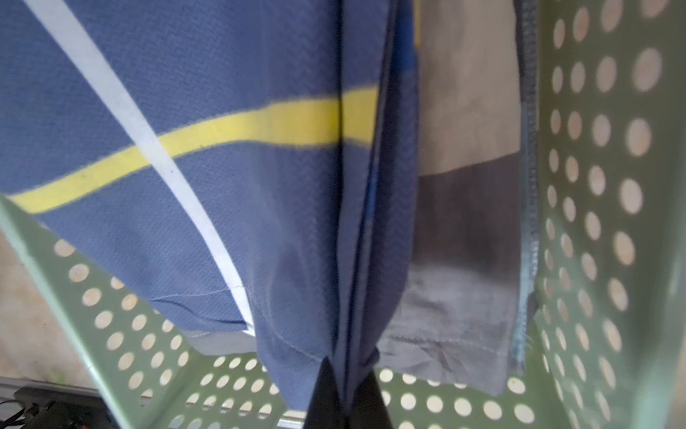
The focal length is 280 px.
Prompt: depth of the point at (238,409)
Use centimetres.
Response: The point at (238,409) appears at a camera distance of 18 cm.

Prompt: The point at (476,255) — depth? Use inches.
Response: From where the picture was taken, the point at (476,255) is about 4 in away.

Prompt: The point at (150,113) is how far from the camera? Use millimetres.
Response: The distance from the camera to the point at (150,113) is 94 mm.

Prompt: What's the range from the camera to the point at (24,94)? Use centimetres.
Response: Seen from the camera, the point at (24,94) lies at a depth of 9 cm.

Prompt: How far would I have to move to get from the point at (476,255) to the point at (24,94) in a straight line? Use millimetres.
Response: Straight-line distance, the point at (476,255) to the point at (24,94): 160 mm.

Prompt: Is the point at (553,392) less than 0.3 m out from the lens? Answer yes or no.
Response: Yes.

